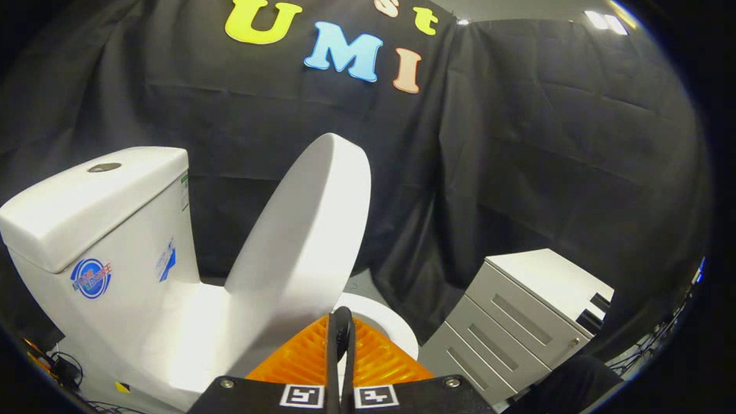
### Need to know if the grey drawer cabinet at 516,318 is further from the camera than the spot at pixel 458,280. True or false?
false

